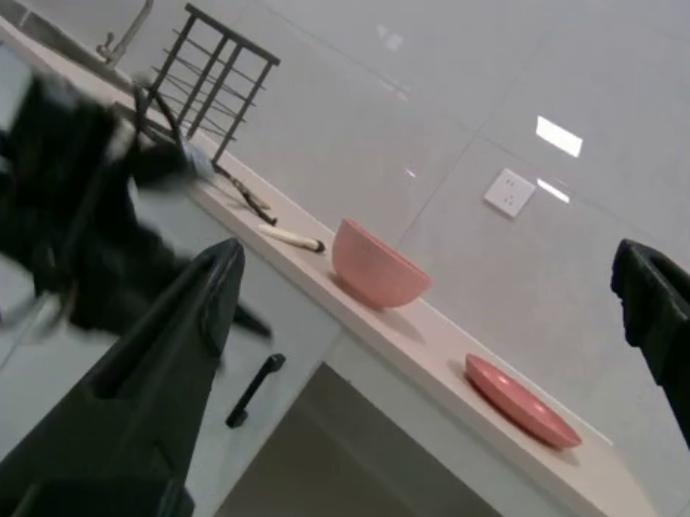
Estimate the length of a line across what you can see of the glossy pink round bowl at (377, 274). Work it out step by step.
Real size ≈ 12.3 cm
Endpoints: (333, 243), (412, 300)
Size in pixels = √((412 − 333)² + (300 − 243)²) = 97 px
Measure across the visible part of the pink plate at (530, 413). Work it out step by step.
Real size ≈ 15.2 cm
Endpoints: (465, 362), (572, 447)
Size in pixels = √((572 − 465)² + (447 − 362)²) = 137 px
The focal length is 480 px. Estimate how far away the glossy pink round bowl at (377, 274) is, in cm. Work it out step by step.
Depth = focal length × real size ÷ size in pixels = 480 × 12.3 ÷ 97 = 60.9 cm
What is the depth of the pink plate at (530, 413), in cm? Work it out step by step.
Depth = focal length × real size ÷ size in pixels = 480 × 15.2 ÷ 137 = 53.3 cm
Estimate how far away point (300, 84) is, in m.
1.285
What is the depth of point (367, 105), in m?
1.218
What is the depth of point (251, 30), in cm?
134.8
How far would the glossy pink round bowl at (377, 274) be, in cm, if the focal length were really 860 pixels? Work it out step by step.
Depth = focal length × real size ÷ size in pixels = 860 × 12.3 ÷ 97 = 109.1 cm
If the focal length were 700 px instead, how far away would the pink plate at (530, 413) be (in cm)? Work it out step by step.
Depth = focal length × real size ÷ size in pixels = 700 × 15.2 ÷ 137 = 77.7 cm
